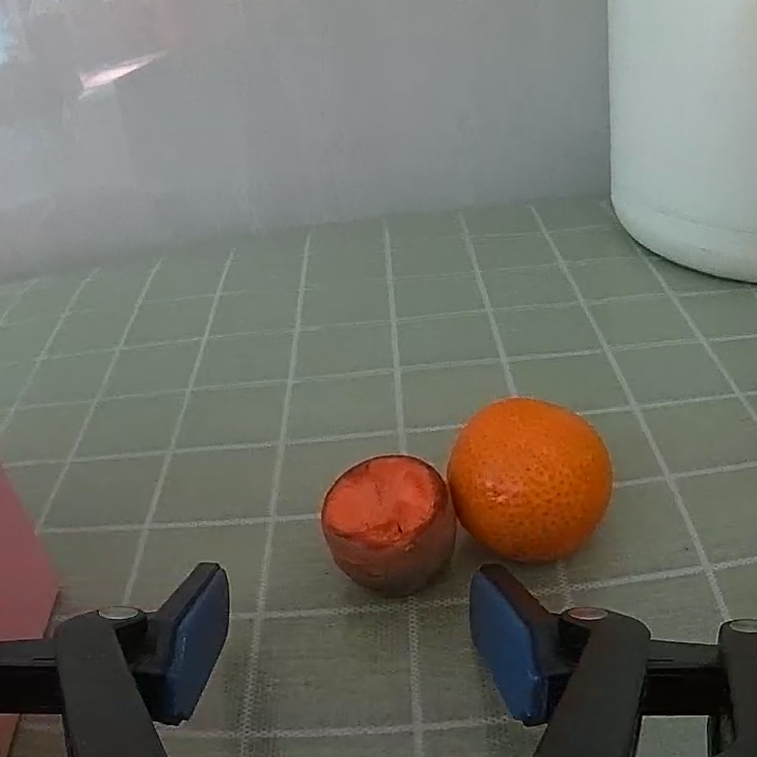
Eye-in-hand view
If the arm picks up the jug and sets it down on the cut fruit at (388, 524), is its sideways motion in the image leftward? yes
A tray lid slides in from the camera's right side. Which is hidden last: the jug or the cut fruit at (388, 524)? the cut fruit
